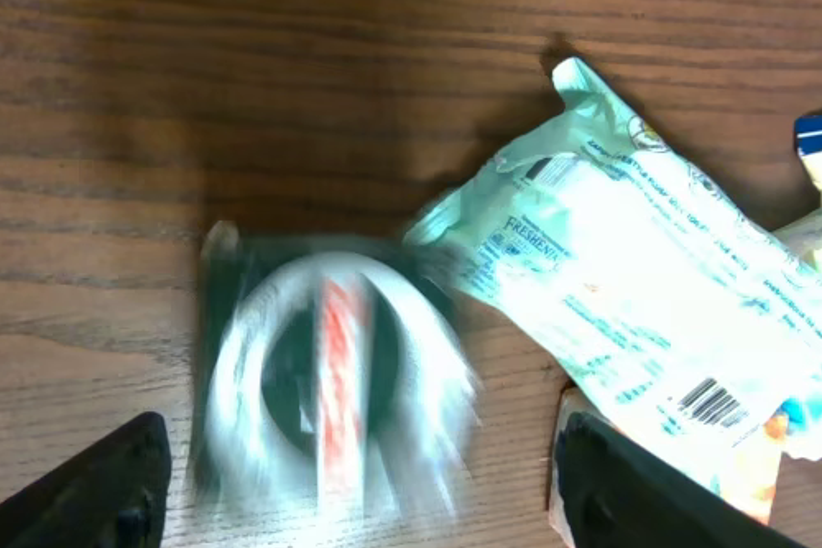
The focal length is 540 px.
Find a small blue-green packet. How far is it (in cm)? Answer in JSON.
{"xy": [686, 318], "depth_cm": 14.5}
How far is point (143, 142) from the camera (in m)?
0.141
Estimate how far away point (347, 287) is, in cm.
13.3
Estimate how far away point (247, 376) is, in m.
0.133
